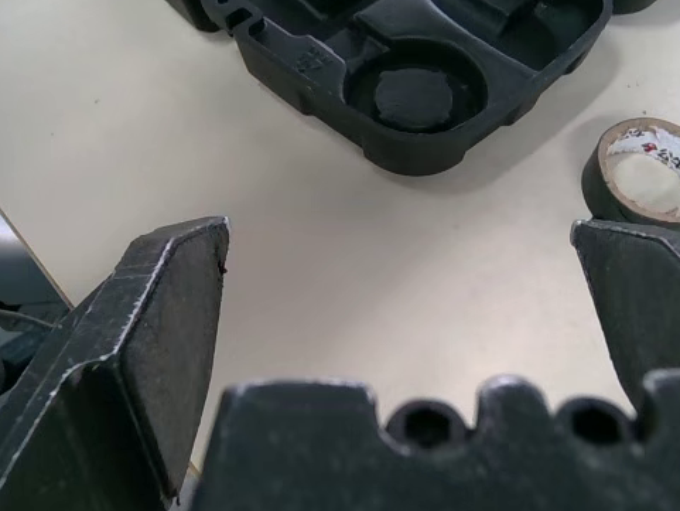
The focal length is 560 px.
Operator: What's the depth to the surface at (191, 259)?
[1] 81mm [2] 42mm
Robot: [1] 81mm
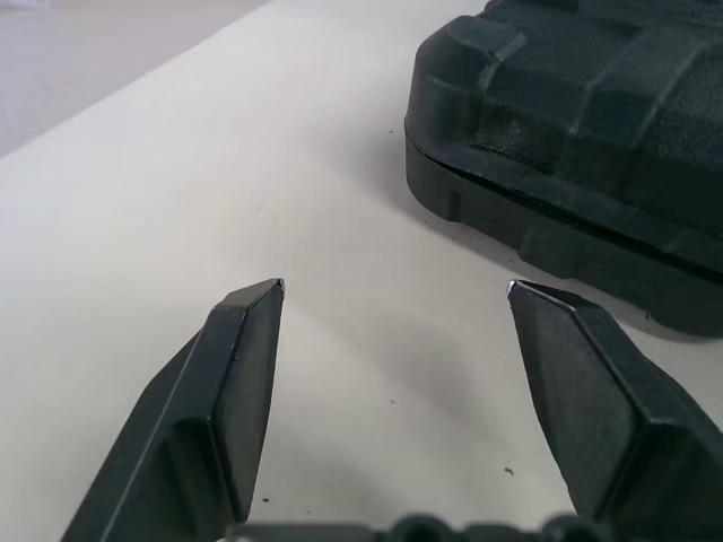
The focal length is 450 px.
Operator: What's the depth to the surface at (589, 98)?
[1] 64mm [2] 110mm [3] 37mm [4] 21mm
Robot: [2] 110mm
